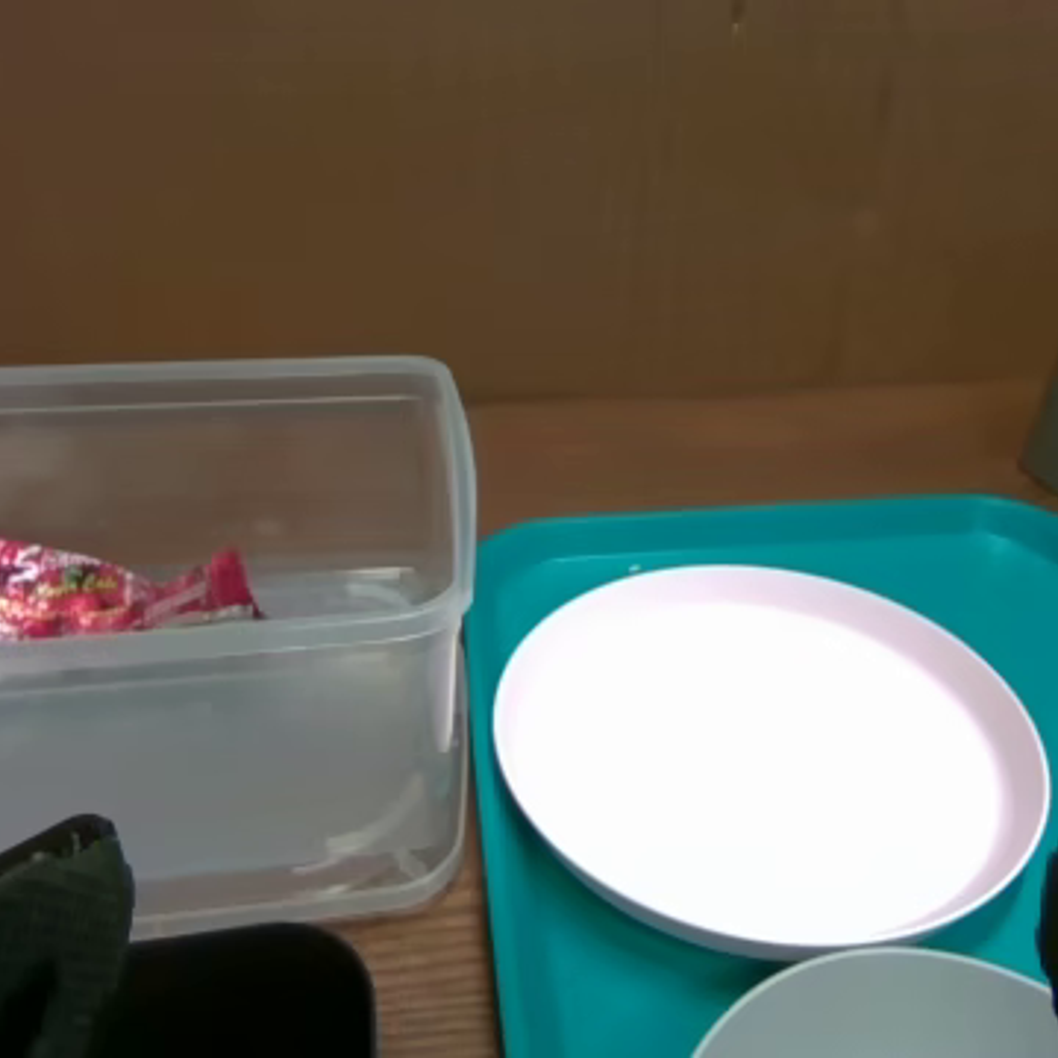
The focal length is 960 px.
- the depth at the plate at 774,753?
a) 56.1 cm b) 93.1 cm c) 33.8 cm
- c
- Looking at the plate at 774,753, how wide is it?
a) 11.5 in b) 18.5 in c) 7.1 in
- c
